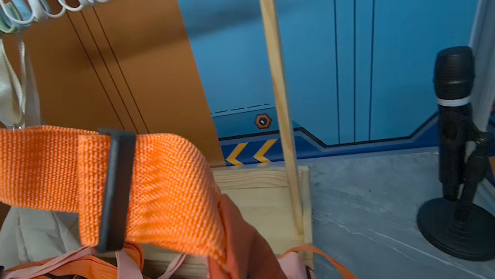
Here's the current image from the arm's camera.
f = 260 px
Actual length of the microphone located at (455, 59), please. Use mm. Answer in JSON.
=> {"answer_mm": 230}
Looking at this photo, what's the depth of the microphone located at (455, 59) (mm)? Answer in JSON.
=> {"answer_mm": 338}
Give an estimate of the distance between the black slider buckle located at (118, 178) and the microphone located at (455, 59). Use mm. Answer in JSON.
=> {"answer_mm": 431}
